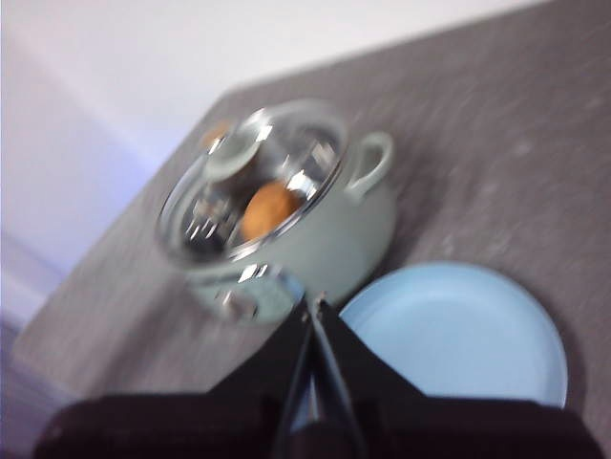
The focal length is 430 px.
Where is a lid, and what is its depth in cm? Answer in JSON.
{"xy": [258, 176], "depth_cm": 53.9}
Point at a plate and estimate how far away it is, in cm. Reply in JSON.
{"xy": [454, 327], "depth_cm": 37.2}
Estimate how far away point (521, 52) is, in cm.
57.7
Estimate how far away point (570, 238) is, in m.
0.377
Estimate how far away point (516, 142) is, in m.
0.479
